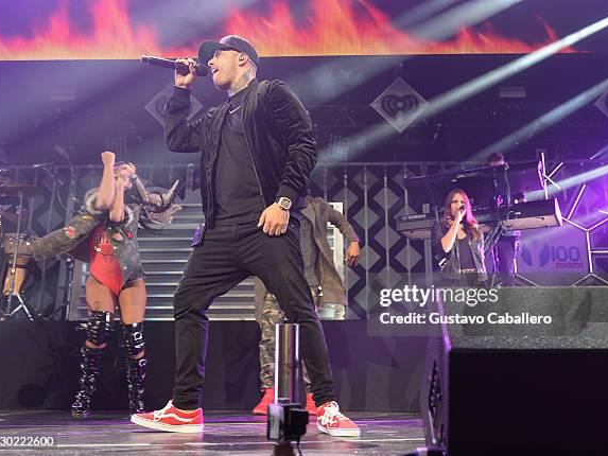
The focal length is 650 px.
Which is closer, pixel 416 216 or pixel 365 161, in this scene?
pixel 416 216

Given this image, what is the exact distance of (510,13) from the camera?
253 inches

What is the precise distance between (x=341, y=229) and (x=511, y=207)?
218 centimetres

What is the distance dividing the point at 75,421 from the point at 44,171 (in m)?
6.10

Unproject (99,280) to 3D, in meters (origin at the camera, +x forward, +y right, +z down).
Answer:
(4.36, -1.37, 0.35)

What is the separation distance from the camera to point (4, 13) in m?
6.25

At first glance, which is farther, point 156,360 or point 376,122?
point 376,122

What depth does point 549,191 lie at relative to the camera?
8999 millimetres

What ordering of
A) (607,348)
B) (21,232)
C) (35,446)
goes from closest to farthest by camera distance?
(607,348) < (35,446) < (21,232)

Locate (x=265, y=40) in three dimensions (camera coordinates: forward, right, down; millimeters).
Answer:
(6366, -374, -1834)

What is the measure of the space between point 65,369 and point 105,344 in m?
0.53

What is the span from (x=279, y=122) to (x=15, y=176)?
25.2 ft

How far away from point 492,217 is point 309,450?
4.78 m

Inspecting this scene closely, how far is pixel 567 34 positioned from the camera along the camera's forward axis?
6407 millimetres

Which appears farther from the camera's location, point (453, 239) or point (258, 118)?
point (453, 239)

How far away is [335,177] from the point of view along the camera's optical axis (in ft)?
31.3

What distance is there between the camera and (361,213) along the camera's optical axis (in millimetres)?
9354

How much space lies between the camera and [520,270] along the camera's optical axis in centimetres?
864

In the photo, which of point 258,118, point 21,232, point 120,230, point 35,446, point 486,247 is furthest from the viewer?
point 21,232

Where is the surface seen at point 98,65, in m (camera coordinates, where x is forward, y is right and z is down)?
(7.89, -2.49, -1.97)

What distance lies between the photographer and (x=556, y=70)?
7779mm

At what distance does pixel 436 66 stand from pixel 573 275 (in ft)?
10.0

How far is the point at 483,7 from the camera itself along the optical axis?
6444mm
